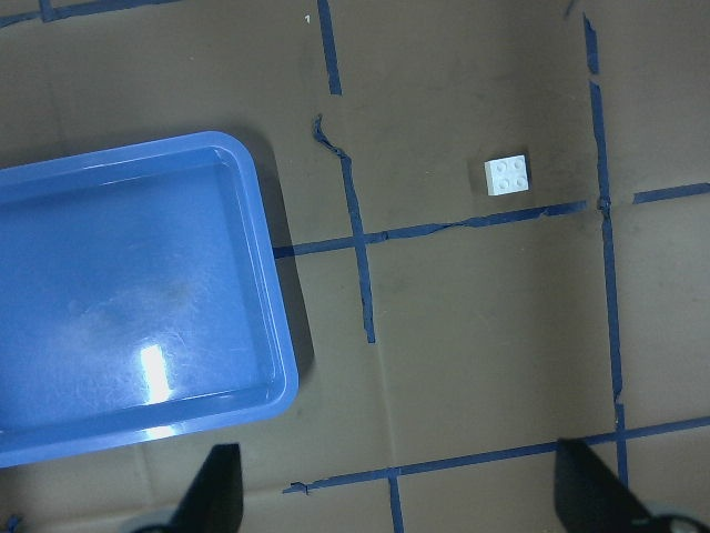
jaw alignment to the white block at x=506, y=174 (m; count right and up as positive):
0.121, 0.106
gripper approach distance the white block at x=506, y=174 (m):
0.318
